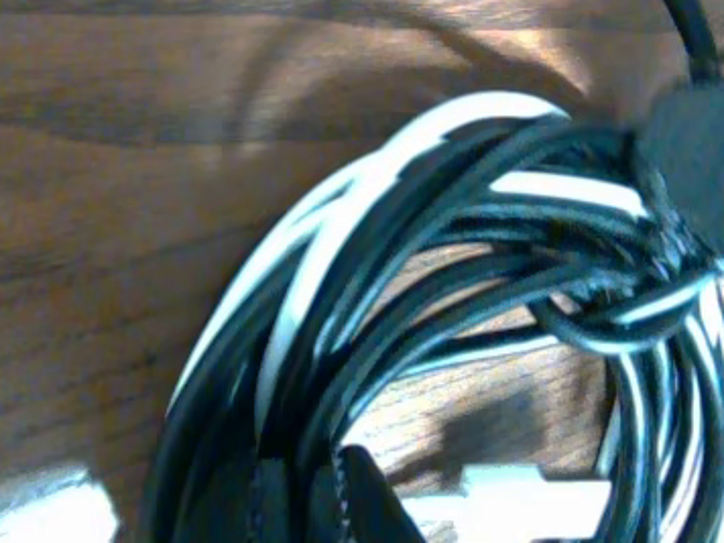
Is the point at <708, 35> further away from the camera than the point at <501, 196>? Write 1 for yes and 0 for no. Answer: 1
I want to know how far the point at <605, 143> is from the camera. Reply in plain English. Answer: About 4 inches.
Camera distance of the point at <216, 43>? Reply in plain English. Answer: Its depth is about 4 inches.
For this photo, is the point at <123, 118> or the point at <507, 464> closer to the camera? Reply in plain English. Answer: The point at <123, 118> is nearer the lens.
